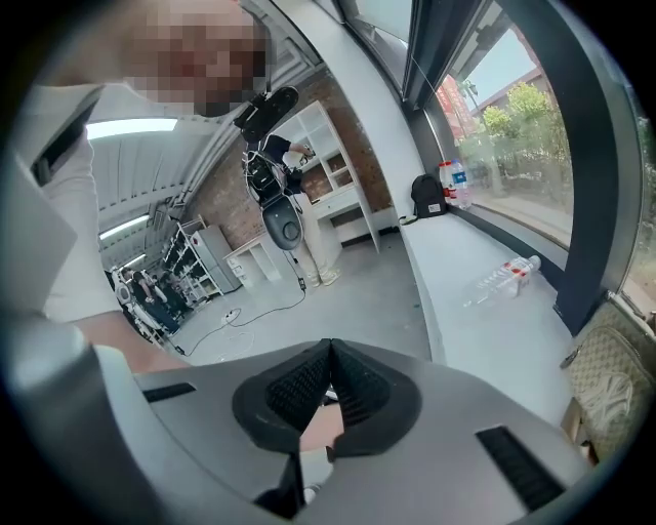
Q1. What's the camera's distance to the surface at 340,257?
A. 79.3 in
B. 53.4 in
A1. A

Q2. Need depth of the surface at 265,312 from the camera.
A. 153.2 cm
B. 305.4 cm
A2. A

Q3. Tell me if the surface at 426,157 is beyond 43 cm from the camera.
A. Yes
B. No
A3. A

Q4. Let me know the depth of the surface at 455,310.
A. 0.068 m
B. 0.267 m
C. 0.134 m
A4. B

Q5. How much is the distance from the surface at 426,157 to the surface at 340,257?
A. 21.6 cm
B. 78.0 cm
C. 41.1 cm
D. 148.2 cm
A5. D

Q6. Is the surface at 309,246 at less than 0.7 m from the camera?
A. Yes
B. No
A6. B

